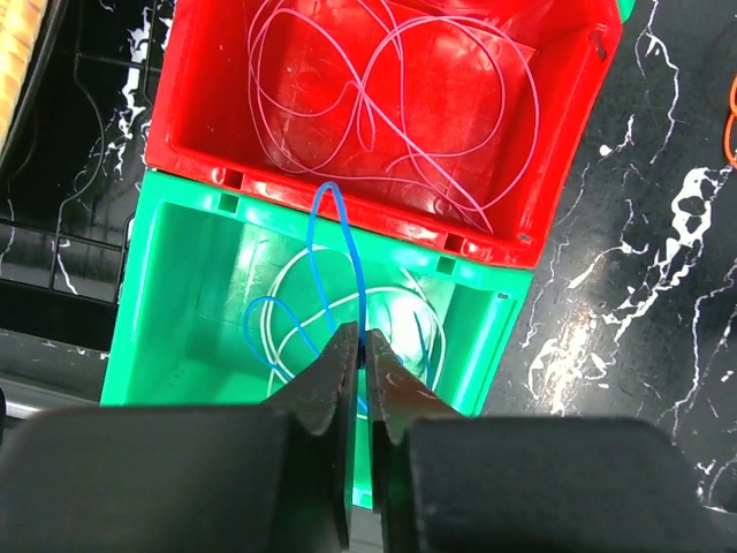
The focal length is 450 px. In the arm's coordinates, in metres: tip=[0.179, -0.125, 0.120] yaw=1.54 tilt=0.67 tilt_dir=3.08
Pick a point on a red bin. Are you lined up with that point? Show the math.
Red bin: at (458, 81)
Where the gripper would land, going straight down: (361, 277)
Offset right in the picture ~ 0.051 m
Offset up in the picture ~ 0.107 m
Picture right, in the arm's axes = (cos(yaw), sin(yaw)) = (cos(1.54), sin(1.54)) = (0.031, 1.000)
Picture up, in the arm's axes = (-sin(yaw), cos(yaw)) = (-1.000, 0.031)
Move = offset right * picture right + offset up * picture up = 0.051 * (0.031, 1.000) + 0.107 * (-1.000, 0.031) = (-0.105, 0.054) m
New position = tip + move = (0.179, -0.125) + (-0.105, 0.054) = (0.074, -0.071) m
Length of the move = sqrt((-0.105)**2 + 0.054**2) = 0.118 m
Lined up (within 0.02 m)? 0.118 >= 0.02, so no
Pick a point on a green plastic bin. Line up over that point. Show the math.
Green plastic bin: at (211, 248)
Where the gripper would land, going straight down: (361, 277)
Offset right in the picture ~ -0.084 m
Offset up in the picture ~ 0.016 m
Picture right, in the arm's axes = (cos(yaw), sin(yaw)) = (cos(1.54), sin(1.54)) = (0.031, 1.000)
Picture up, in the arm's axes = (-sin(yaw), cos(yaw)) = (-1.000, 0.031)
Move = offset right * picture right + offset up * picture up = -0.084 * (0.031, 1.000) + 0.016 * (-1.000, 0.031) = (-0.019, -0.084) m
New position = tip + move = (0.179, -0.125) + (-0.019, -0.084) = (0.160, -0.209) m
Length of the move = sqrt((-0.019)**2 + (-0.084)**2) = 0.086 m
Lined up already (within 0.02 m)? 0.086 >= 0.02, so no
